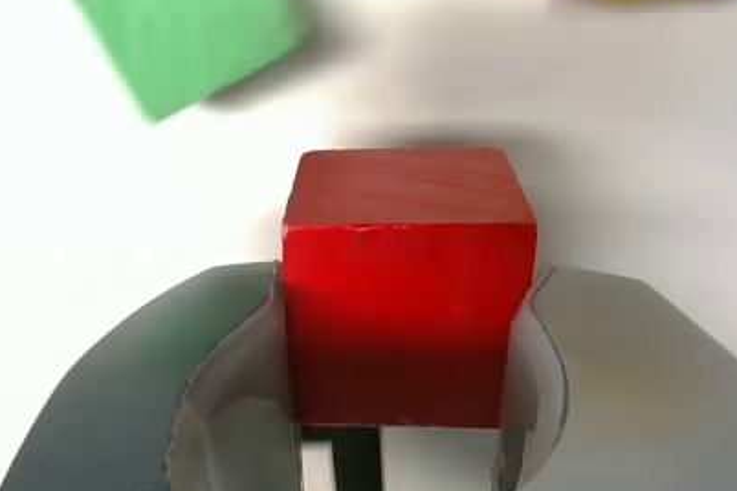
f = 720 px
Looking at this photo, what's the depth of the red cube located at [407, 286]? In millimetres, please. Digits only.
110
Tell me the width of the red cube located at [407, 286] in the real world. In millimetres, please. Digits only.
38
